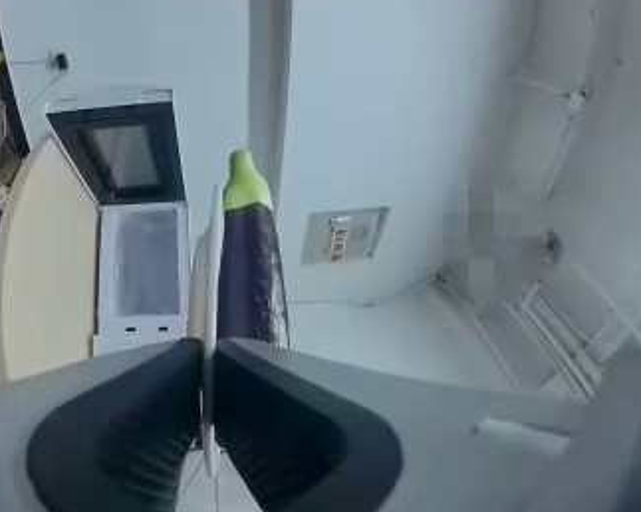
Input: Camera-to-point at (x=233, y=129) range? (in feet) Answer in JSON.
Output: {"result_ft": 4.7}
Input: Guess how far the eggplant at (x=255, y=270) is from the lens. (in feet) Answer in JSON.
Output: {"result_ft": 0.5}
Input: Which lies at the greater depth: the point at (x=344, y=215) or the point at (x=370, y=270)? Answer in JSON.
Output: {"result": "point at (x=370, y=270)"}
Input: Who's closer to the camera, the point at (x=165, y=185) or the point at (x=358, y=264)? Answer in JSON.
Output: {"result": "point at (x=165, y=185)"}
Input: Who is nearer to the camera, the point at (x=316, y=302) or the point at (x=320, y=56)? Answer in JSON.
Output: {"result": "point at (x=320, y=56)"}
